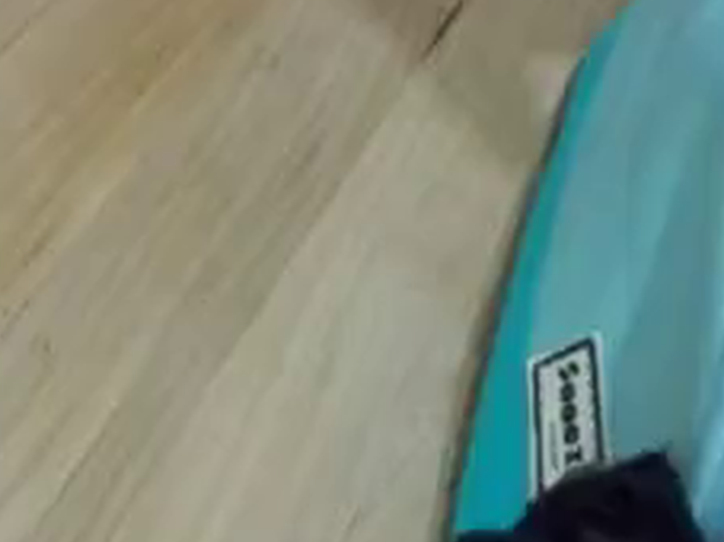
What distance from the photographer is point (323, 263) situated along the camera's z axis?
0.964 feet

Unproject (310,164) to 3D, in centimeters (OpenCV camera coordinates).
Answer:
(-1.3, -2.8, 31.2)

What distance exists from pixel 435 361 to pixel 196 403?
60 mm

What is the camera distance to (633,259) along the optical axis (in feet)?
0.73

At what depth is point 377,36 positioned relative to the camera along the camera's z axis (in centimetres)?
34.7

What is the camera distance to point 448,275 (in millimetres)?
300

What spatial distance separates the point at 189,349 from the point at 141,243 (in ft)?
0.10

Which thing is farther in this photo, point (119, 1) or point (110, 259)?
point (119, 1)

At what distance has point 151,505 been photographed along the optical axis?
0.805ft

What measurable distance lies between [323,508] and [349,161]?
10.3 cm

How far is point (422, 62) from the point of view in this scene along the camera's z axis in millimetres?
345

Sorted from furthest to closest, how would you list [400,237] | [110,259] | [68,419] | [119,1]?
[119,1] → [400,237] → [110,259] → [68,419]

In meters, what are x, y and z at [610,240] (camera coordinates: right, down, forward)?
(0.050, -0.006, 0.232)

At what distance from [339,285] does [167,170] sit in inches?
2.07

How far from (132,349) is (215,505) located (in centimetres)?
4.2

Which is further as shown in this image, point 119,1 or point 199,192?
point 119,1

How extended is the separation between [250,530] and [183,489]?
1.7cm

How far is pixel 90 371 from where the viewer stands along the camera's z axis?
0.26m

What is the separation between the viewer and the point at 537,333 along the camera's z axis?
237 mm

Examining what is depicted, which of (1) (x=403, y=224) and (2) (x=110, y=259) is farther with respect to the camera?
(1) (x=403, y=224)

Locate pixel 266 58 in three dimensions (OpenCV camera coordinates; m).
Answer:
(-0.026, -0.058, 0.331)

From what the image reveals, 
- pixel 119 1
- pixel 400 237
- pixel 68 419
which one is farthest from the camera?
pixel 119 1

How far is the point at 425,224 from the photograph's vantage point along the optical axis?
1.013ft
